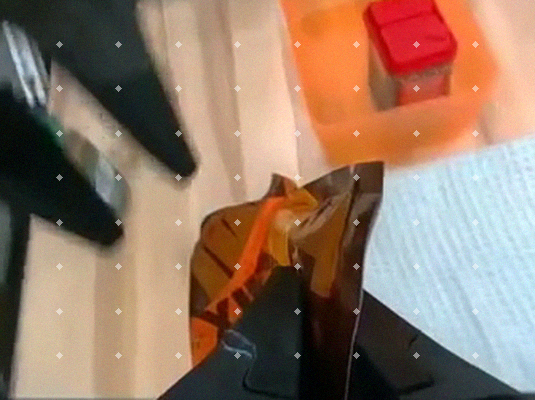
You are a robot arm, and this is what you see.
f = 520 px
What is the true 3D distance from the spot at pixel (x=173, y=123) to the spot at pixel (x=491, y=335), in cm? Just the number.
25.9
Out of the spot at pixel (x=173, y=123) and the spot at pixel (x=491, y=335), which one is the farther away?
spot at pixel (x=491, y=335)
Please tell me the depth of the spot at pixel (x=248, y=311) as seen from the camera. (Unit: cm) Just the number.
8.3
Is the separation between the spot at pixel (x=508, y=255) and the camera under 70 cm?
Yep.
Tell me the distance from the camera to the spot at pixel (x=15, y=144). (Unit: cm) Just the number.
17.1
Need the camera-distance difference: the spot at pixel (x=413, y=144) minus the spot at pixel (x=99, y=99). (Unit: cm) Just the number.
24.1
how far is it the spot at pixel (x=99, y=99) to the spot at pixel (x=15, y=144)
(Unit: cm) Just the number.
4.9
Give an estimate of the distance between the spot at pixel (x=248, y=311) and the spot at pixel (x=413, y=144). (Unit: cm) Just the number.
32.4
